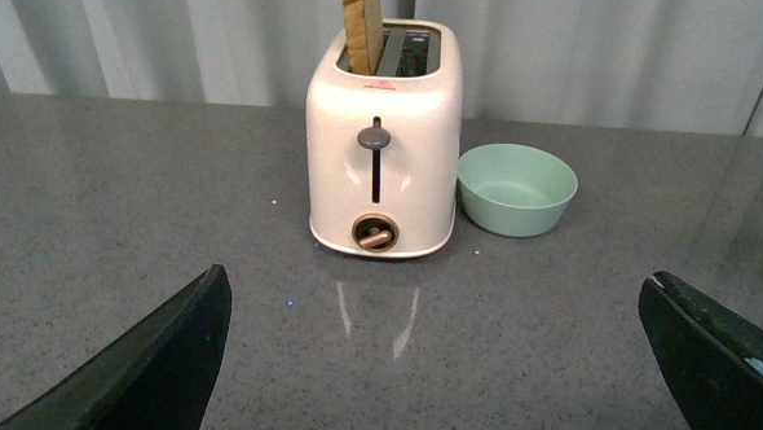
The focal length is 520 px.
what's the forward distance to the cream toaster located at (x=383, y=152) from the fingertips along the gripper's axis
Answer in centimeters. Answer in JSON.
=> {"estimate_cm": 27.2}
